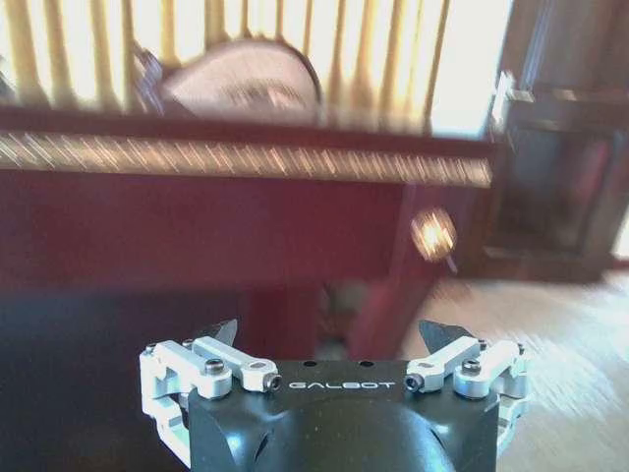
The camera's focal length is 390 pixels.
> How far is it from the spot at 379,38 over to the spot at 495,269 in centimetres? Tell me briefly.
roughly 125 cm
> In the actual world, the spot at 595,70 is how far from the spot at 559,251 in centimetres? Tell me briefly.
Roughly 84 cm.
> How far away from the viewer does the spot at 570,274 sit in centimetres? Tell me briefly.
Looks like 195 cm.
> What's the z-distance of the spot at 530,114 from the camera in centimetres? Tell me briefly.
Close to 160 cm.
